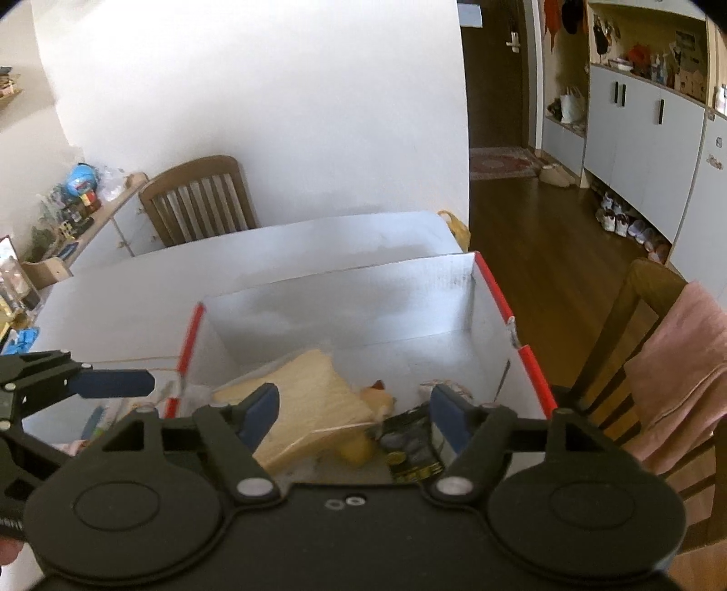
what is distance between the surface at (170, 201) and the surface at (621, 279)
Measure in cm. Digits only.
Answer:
208.1
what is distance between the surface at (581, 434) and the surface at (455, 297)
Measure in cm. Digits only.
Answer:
26.7
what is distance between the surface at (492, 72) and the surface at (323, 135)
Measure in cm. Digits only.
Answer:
197.1
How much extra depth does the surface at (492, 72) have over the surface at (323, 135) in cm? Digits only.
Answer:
93.6
